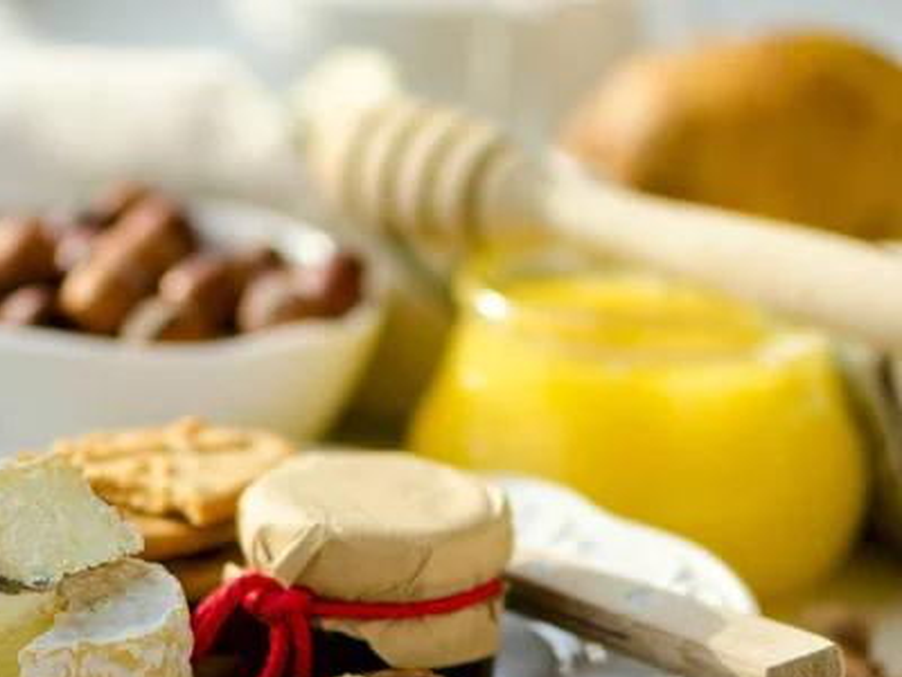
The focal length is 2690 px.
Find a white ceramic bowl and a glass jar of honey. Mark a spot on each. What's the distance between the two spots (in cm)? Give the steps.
White ceramic bowl: pixel (120, 371), depth ≈ 58.6 cm
Glass jar of honey: pixel (652, 409), depth ≈ 56.1 cm
Difference in the image plane ≈ 11.2 cm
Depth difference = 58.6 - 56.1 = 2.5 cm
Distance = sqrt(difference in the image plane^2 + depth difference^2) = sqrt(11.2^2 + 2.5^2) = 11.5 cm
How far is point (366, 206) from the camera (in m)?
0.623
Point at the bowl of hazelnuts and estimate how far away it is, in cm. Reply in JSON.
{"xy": [129, 314], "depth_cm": 60.5}
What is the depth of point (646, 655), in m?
0.480
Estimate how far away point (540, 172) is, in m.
0.600
